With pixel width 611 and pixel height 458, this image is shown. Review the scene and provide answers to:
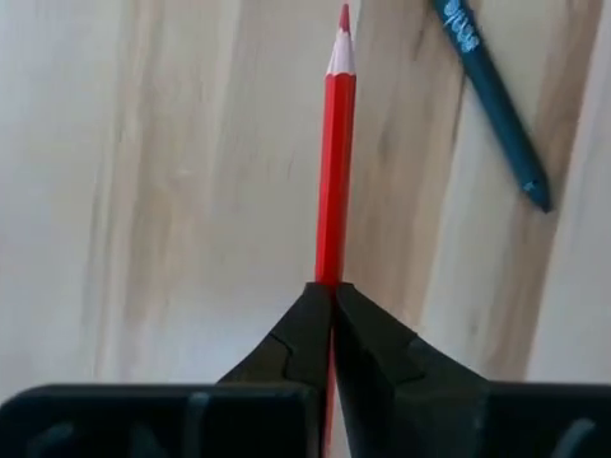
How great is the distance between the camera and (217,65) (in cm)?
15.8

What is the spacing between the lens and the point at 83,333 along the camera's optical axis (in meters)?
0.162

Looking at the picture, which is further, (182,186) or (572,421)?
(182,186)

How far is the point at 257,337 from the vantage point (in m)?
0.163

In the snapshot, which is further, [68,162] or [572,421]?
[68,162]

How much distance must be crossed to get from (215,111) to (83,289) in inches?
3.46

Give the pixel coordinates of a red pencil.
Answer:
(332,166)

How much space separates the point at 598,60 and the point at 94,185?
7.90 inches

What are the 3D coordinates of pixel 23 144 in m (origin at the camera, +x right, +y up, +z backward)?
(-0.110, 0.033, -0.158)

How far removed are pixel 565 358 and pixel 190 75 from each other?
0.186 m

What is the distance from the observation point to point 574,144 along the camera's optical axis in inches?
6.33

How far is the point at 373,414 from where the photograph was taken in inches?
2.68

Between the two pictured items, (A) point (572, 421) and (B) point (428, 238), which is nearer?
(A) point (572, 421)

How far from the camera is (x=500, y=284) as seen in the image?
0.163m

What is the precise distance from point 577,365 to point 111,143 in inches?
8.06

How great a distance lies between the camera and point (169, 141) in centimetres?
15.9

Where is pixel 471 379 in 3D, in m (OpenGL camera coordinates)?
(0.024, -0.022, -0.060)

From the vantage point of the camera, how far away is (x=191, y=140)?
0.159 metres
